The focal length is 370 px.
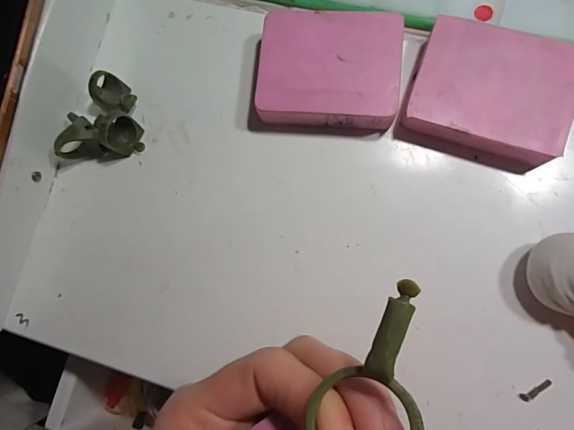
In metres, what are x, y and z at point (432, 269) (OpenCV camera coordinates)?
(0.087, 0.033, 0.219)

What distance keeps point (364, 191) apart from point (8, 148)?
0.703ft

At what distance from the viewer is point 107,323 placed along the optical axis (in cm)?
23.3

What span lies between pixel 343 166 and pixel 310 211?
3.6 cm

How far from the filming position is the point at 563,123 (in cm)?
20.5

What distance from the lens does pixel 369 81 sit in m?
0.220

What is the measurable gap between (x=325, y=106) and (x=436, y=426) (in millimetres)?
194

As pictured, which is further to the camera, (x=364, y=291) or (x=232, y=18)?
(x=232, y=18)

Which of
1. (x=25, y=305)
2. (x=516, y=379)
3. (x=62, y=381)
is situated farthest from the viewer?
(x=62, y=381)

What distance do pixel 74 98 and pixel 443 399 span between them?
30.4 centimetres

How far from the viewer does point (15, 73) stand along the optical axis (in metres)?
0.206

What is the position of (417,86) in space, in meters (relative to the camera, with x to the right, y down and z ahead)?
(0.077, -0.075, 0.218)

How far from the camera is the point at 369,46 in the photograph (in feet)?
0.733

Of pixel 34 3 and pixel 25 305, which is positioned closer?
pixel 34 3

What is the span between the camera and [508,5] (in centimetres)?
23.2

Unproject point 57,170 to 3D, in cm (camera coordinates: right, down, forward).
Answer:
(-15.8, -3.0, 25.3)

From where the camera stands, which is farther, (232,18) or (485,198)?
(232,18)

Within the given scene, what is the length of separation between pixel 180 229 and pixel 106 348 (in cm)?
8.8

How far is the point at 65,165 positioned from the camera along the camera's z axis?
0.843ft

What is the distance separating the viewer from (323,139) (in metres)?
0.238

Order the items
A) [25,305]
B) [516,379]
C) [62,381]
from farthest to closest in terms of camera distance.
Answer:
[62,381], [25,305], [516,379]

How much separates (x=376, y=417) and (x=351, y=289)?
13.2 cm

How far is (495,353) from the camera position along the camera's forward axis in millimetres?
207
